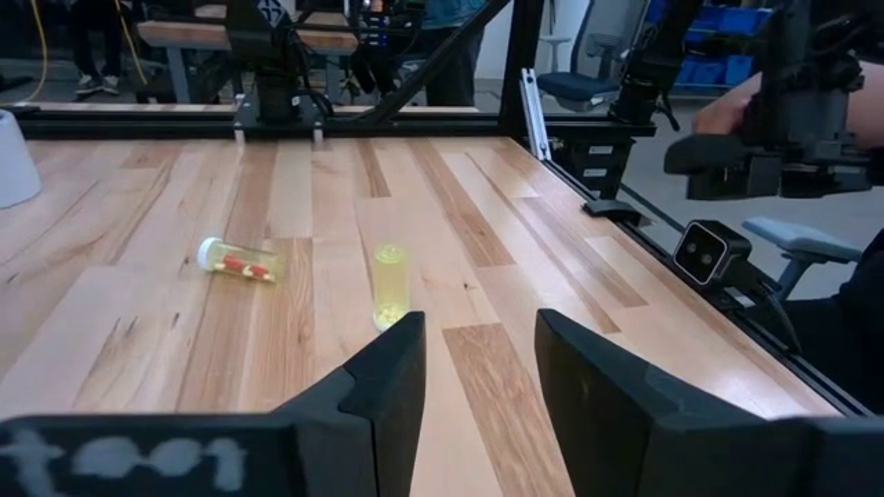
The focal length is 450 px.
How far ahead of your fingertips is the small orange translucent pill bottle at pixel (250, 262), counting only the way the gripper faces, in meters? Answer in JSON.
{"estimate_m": 0.233}

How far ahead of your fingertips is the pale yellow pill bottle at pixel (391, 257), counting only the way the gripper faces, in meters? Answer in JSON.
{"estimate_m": 0.173}

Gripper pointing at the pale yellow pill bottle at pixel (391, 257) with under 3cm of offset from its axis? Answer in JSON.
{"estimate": false}

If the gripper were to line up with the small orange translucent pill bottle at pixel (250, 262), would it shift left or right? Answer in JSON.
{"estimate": "left"}

